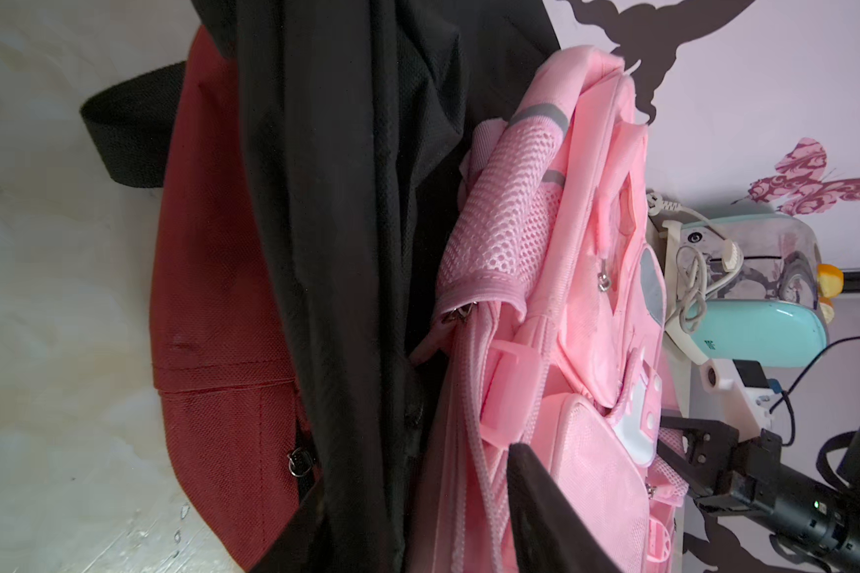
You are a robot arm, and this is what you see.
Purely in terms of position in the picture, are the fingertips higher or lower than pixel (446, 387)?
lower
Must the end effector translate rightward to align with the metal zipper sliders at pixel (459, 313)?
yep
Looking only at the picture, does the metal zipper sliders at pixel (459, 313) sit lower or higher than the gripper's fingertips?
higher
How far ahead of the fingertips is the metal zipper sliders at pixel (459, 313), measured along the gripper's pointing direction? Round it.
4 centimeters
